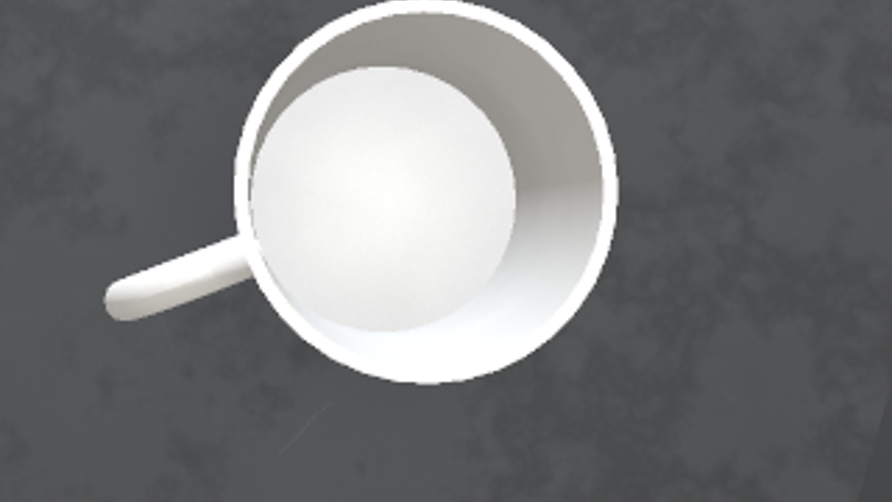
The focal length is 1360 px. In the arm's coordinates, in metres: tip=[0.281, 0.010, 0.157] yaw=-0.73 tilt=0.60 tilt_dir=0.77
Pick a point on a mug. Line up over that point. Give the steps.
Mug: pixel (413, 196)
Spot straight below the gripper: (279, 312)
Gap right in the picture ≈ 0.040 m
Gap up in the picture ≈ 0.026 m
Picture right, in the arm's axes = (cos(yaw), sin(yaw)) = (cos(-0.73), sin(-0.73)) = (0.745, -0.667)
Picture up, in the arm's axes = (-sin(yaw), cos(yaw)) = (0.667, 0.745)
Move = gap right × picture right + gap up × picture up = 0.040 × (0.745, -0.667) + 0.026 × (0.667, 0.745) = (0.047, -0.007) m
Goal = tip + move = (0.281, 0.010) + (0.047, -0.007) = (0.328, 0.003) m
Distance to move = √(0.047² + (-0.007)²) = 0.048 m
Lined up already (within 0.02 m)? 0.048 ≥ 0.02, so no
